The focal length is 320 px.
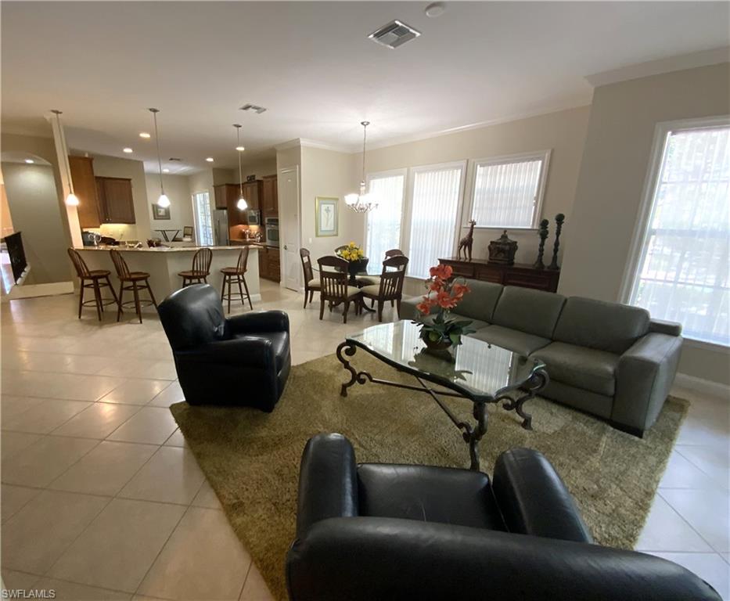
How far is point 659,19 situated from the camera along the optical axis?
2264mm

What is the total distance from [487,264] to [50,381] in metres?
4.90

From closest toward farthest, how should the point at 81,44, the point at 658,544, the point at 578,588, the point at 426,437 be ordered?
the point at 578,588 → the point at 658,544 → the point at 426,437 → the point at 81,44

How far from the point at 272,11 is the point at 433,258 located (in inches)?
162

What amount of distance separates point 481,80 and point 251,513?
410 cm

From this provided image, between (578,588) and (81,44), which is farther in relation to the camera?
(81,44)

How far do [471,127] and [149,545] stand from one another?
18.5 feet

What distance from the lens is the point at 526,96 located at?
3.72 meters

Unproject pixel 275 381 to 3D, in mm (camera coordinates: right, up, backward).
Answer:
(-674, -607, -2410)

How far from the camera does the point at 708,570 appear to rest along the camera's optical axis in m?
1.46

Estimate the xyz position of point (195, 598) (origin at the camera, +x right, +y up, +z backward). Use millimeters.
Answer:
(-677, -1192, -1288)

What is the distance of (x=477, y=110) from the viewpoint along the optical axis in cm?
421

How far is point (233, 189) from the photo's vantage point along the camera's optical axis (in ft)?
28.5

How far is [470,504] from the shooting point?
48.1 inches

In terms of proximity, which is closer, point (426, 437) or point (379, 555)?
point (379, 555)

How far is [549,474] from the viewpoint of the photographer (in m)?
1.18

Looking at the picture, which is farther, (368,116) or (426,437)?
(368,116)

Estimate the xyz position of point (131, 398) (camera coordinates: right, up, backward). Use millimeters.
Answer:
(-1937, -816, -2674)

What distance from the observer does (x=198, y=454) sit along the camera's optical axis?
2041 mm

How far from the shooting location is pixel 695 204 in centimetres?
289

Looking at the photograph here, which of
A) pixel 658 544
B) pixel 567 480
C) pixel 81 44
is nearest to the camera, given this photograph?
pixel 658 544

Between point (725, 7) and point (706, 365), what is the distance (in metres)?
2.80

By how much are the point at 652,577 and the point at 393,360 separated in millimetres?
1817
